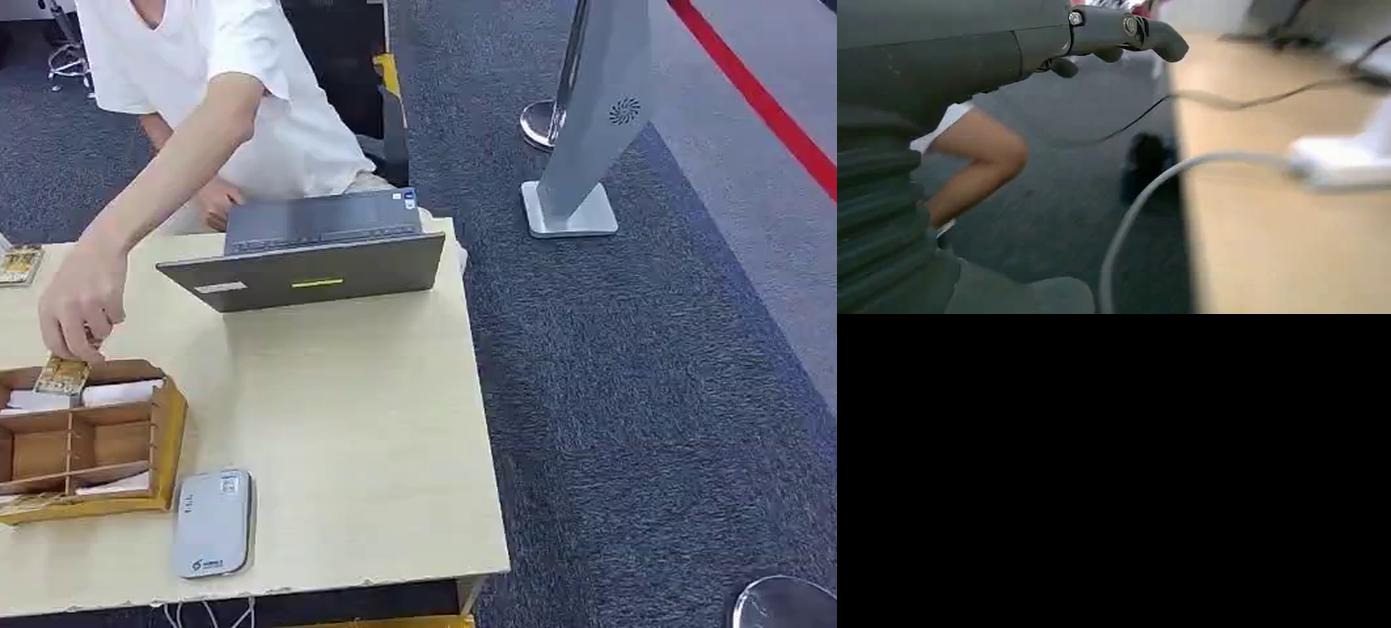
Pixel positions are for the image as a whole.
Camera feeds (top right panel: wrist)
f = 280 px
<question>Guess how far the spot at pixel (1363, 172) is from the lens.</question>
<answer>I'd say 27.2 cm.</answer>
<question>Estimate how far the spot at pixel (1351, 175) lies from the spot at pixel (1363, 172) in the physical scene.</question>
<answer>Around 1.2 cm, point to point.</answer>
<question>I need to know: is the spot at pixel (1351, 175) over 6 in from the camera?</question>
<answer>yes</answer>
